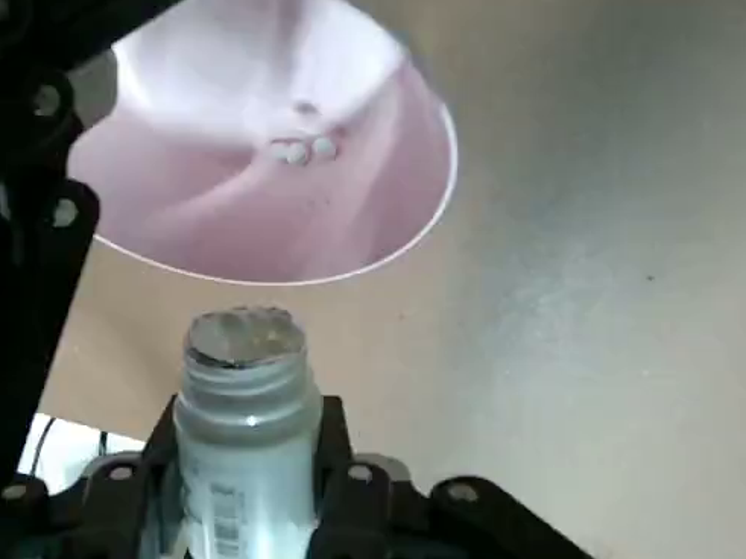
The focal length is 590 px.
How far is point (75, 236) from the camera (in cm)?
11.0
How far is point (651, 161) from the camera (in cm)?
28.3
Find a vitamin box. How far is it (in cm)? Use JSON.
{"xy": [248, 445], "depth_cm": 11.6}
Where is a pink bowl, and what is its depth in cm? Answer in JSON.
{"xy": [265, 132], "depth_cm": 22.3}
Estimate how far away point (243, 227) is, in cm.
23.1
